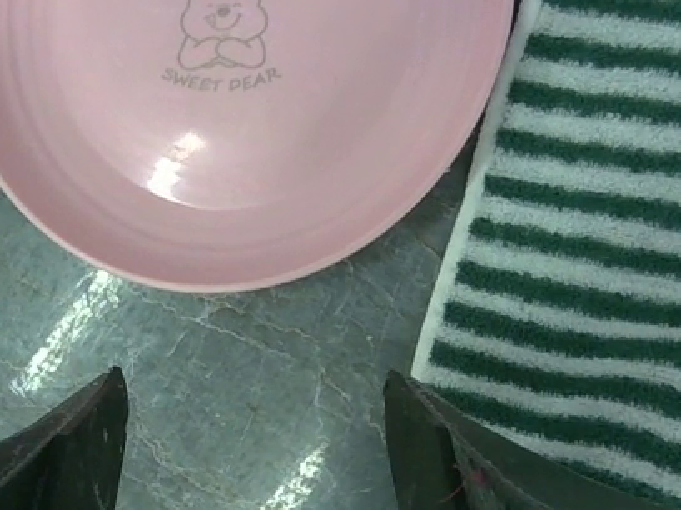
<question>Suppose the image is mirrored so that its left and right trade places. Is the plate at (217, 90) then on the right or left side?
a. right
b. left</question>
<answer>a.</answer>
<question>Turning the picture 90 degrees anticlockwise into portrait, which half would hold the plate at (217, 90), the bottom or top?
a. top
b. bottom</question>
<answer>b.</answer>
